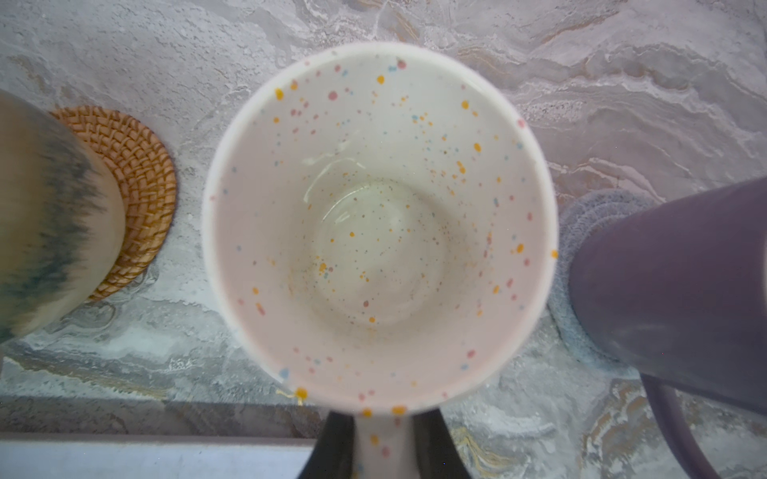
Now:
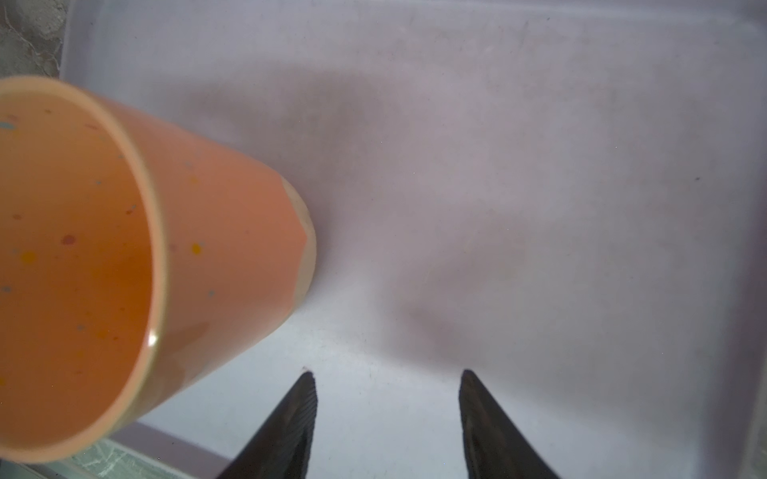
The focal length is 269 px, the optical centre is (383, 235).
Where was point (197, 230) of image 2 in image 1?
moved
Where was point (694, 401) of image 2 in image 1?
out of view
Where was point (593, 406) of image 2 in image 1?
out of view
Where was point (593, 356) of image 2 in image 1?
out of view
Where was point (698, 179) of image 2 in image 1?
out of view
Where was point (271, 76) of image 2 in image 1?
out of view
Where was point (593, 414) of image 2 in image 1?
out of view
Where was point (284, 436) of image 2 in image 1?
on the gripper
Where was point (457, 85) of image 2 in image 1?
out of view
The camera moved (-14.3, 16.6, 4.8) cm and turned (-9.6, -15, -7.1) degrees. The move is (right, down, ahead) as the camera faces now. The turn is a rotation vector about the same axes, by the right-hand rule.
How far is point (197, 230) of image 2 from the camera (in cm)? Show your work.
Same point in image 1: it moved, so can't triangulate
Depth by eye ≈ 6.5 cm
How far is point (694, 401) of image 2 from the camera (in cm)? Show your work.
Same point in image 1: out of view, so can't triangulate
Depth by eye ≈ 11.8 cm
